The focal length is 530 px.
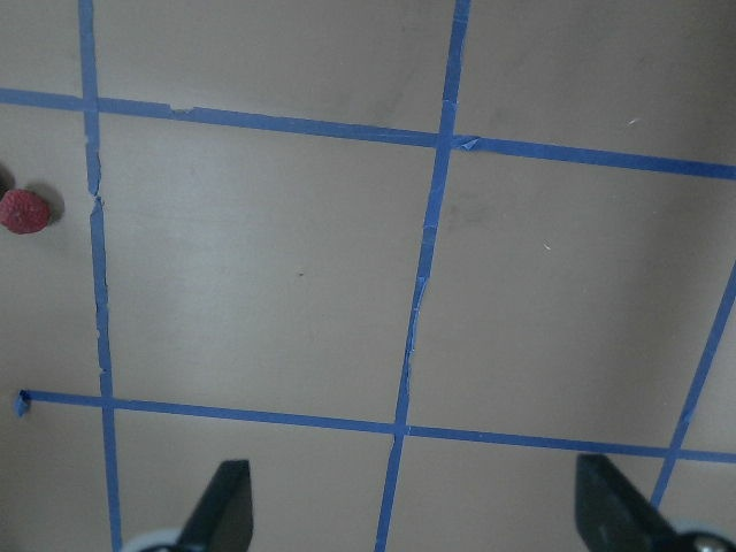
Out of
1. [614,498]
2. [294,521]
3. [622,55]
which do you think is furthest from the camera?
[294,521]

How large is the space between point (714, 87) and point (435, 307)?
0.242 metres

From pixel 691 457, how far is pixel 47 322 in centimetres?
54.3

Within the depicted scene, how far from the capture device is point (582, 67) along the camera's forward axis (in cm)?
35.4

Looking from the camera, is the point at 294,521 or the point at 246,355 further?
the point at 294,521

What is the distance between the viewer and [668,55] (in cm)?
35.1

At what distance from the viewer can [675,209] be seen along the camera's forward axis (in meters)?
0.386

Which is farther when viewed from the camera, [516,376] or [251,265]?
[516,376]

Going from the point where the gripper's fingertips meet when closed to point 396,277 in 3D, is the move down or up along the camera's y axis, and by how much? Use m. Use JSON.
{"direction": "up", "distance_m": 0.058}

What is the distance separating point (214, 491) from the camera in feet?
0.415

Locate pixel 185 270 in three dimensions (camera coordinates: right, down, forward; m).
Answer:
(-0.138, -0.005, 0.401)

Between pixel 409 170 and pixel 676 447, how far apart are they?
33.0 cm

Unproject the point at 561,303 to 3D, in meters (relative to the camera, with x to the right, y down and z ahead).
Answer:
(0.147, 0.019, 0.410)

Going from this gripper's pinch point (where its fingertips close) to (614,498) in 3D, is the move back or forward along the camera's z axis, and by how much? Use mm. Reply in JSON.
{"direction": "back", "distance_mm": 38}

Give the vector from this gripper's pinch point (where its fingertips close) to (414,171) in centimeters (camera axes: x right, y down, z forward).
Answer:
(1.9, -13.3, 21.7)

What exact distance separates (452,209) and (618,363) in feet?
0.615

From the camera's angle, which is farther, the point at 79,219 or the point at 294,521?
the point at 294,521

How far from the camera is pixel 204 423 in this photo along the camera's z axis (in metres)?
0.447

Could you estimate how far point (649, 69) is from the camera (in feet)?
1.162

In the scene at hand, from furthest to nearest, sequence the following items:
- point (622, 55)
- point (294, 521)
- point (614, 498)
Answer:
point (294, 521) → point (622, 55) → point (614, 498)

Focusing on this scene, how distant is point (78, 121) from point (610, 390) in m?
0.449

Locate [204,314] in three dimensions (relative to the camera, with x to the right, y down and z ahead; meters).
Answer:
(-0.128, 0.028, 0.413)

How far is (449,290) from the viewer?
16.02 inches

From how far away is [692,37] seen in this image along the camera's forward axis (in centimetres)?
34.7

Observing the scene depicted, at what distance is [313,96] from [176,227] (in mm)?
137

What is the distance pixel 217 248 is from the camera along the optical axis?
396mm

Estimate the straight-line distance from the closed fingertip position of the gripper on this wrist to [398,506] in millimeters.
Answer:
348
